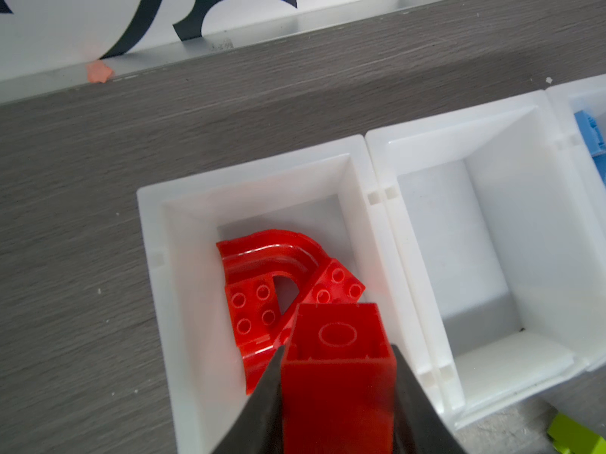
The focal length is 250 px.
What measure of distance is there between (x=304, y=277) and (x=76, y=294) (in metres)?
0.169

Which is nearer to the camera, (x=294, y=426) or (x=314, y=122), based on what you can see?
(x=294, y=426)

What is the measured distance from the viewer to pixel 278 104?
0.227 m

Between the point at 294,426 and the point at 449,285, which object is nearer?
the point at 294,426

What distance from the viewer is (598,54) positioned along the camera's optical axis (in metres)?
0.225

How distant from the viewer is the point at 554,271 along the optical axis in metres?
0.152

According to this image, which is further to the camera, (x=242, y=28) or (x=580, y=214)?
(x=242, y=28)

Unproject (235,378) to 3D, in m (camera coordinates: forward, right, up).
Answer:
(0.170, -0.041, -0.088)

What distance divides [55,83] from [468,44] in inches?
15.49

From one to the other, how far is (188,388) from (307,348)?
0.075m

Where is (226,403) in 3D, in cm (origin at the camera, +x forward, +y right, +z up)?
(15.1, -4.1, -9.1)

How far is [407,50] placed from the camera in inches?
9.12

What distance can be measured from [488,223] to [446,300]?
73 mm

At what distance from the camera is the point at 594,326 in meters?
0.135

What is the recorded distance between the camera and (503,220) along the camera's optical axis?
18.5 centimetres

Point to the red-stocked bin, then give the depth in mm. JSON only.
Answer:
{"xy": [151, 243], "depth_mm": 134}

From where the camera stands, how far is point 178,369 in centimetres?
12.6

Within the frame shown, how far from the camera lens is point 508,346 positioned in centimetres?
17.8
